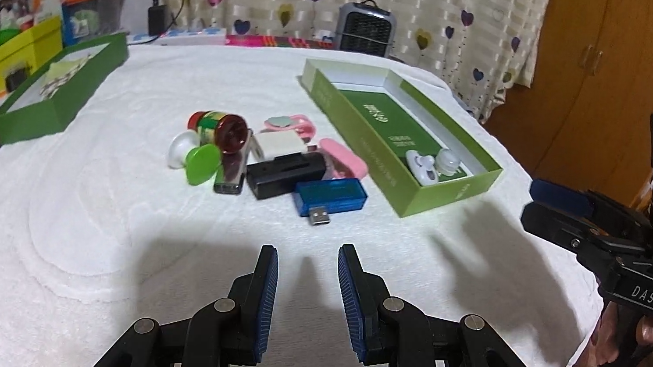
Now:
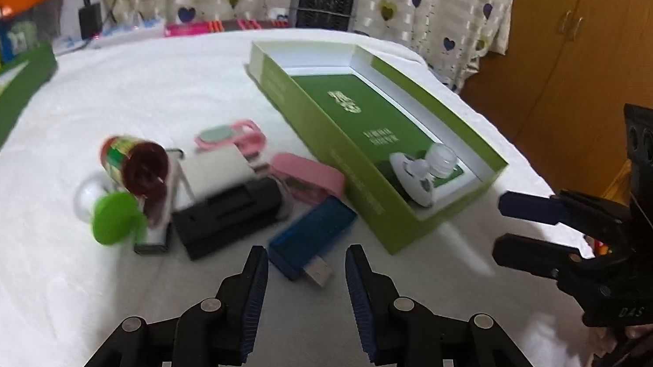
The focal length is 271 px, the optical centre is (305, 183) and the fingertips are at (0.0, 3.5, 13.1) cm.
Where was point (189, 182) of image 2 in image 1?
[261, 147]
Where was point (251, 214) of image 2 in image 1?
[305, 171]
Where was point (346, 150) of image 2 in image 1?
[374, 143]
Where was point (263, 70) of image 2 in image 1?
[314, 81]
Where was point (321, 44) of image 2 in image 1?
[361, 66]
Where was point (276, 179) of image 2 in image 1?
[323, 154]
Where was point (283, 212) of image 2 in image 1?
[325, 176]
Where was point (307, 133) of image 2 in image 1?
[346, 131]
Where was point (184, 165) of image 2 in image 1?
[257, 137]
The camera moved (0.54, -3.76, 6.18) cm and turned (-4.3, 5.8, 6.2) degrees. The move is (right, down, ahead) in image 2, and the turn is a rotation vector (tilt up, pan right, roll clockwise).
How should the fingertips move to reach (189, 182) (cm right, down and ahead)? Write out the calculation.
Match in image 1: (261, 147)
Lens distortion: small
Without the rotation = (261, 147) rotated by (4.3, -5.8, -6.2) degrees = (227, 132)
Parallax in y = 132 - 182 = -50 px
Pixels from centre = 132 - 183 = -51 px
Depth = (focal length * move down - pixels from centre * move ahead) / parallax = (271 * (-3.76) - (-51) * 6.18) / (-50) = (-1018.96 - (-315.18)) / (-50) = -703.78 / (-50) = 14.1 cm
Right of the camera: about -6.5 cm
Down from the camera: about -0.1 cm
From the fingertips = (right, down, depth) - fingertips = (-6.5, -0.1, 14.1) - (0.0, 3.5, 13.1) = (-6.5, -3.6, 1.0) cm
Between the fingers? no
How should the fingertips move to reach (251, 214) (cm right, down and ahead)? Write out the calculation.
Match in image 1: (305, 171)
Lens distortion: small
Without the rotation = (305, 171) rotated by (4.3, -5.8, -6.2) degrees = (275, 152)
Parallax in y = 152 - 214 = -62 px
Pixels from centre = 152 - 183 = -31 px
Depth = (focal length * move down - pixels from centre * move ahead) / parallax = (271 * (-3.76) - (-31) * 6.18) / (-62) = (-1018.96 - (-191.58)) / (-62) = -827.38 / (-62) = 13.3 cm
Right of the camera = (x - centre x) * depth / focal length = (251 - 305) * 13.3 / 271 = -2.7 cm
Down from the camera = (y - centre y) * depth / focal length = (214 - 183) * 13.3 / 271 = 1.5 cm
From the fingertips = (right, down, depth) - fingertips = (-2.7, 1.5, 13.3) - (0.0, 3.5, 13.1) = (-2.7, -2.0, 0.2) cm
Between the fingers? maybe
